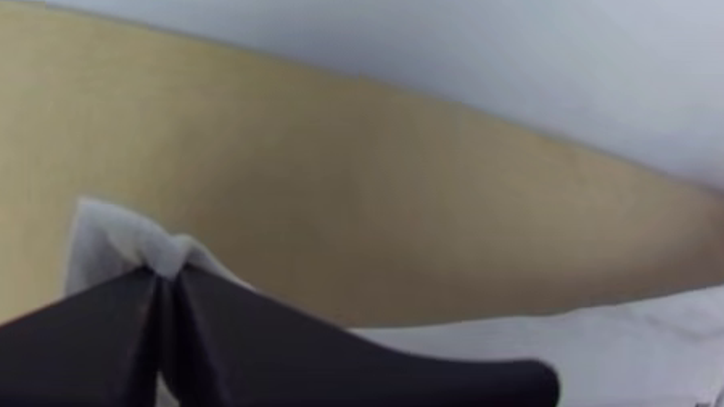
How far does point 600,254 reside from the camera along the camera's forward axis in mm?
383

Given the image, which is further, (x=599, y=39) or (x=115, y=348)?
(x=599, y=39)

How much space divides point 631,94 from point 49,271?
0.46m

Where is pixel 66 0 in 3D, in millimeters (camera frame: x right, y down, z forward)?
(-152, -108, 250)

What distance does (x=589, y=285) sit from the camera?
358 mm

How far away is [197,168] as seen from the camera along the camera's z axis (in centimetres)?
24.0

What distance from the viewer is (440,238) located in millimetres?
300

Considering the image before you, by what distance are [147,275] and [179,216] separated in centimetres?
13.5

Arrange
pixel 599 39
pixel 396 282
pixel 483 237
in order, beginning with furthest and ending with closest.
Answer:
1. pixel 599 39
2. pixel 483 237
3. pixel 396 282

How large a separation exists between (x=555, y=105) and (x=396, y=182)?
20.7 centimetres

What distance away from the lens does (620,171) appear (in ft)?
1.53

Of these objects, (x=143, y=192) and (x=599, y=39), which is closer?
(x=143, y=192)

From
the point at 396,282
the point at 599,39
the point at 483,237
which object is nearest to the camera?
the point at 396,282

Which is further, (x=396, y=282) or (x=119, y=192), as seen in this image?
(x=396, y=282)

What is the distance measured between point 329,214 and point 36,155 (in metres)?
0.14

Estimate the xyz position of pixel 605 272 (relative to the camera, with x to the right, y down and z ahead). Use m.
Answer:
(0.182, 0.053, 0.376)

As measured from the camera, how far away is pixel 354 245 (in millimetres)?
266

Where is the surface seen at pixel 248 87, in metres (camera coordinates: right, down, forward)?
(-0.058, -0.060, 0.279)

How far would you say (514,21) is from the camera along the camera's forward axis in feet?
1.13

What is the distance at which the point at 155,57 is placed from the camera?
25.7cm

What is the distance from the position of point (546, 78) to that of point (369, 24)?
16.1cm

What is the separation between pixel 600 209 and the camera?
412 millimetres

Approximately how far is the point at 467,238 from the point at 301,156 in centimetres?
10.7
